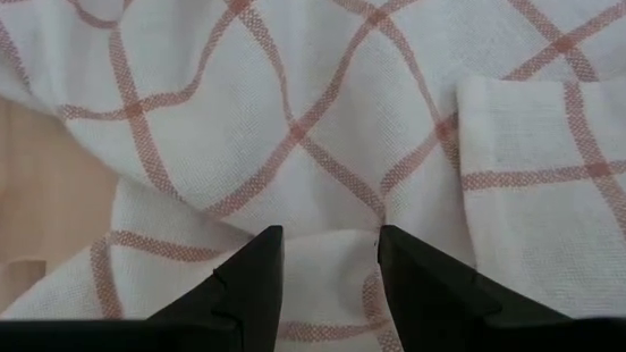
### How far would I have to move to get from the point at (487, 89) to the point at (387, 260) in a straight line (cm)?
8.7cm

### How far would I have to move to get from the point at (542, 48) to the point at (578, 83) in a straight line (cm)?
2.0cm

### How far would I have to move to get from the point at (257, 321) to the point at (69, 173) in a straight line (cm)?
15.2cm

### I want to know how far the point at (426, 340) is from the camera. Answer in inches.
3.0in

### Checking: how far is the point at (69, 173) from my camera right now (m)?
0.172m

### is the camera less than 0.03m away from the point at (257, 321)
no

